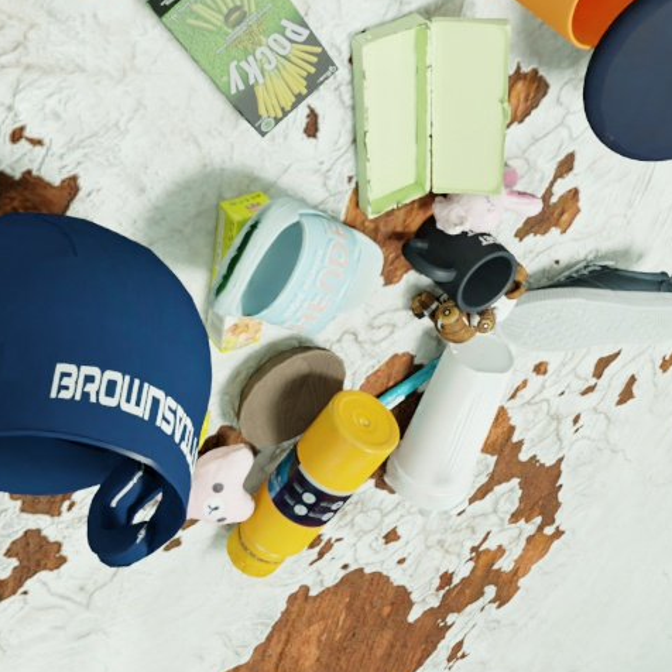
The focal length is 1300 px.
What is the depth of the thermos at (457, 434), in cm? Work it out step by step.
Edge pixels: (498, 338), (414, 506)
Physical span parallel to the image plane ≈ 20.0 cm
Apparent span = √((498 - 414)² + (506 - 338)²) = 188 px
Distance = focal length · physical span / apparent span = 1300 · 20.0 / 188 = 138.3 cm
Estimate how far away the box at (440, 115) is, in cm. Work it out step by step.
Edge pixels: (414, 13), (414, 200)
Physical span parallel to the image plane ≈ 15.9 cm
Apparent span = 200 - 13 = 187 px
Distance = focal length · physical span / apparent span = 1300 · 15.9 / 187 = 110.5 cm
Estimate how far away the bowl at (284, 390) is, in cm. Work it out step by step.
Edge pixels: (326, 348), (245, 439)
Physical span parallel to the image plane ≈ 11.5 cm
Apparent span = √((326 - 245)² + (439 - 348)²) = 122 px
Distance = focal length · physical span / apparent span = 1300 · 11.5 / 122 = 122.5 cm
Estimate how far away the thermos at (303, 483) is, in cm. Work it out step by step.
Edge pixels: (381, 403), (240, 571)
Physical span parallel to the image plane ≈ 21.7 cm
Apparent span = √((381 - 240)² + (571 - 403)²) = 219 px
Distance = focal length · physical span / apparent span = 1300 · 21.7 / 219 = 128.8 cm
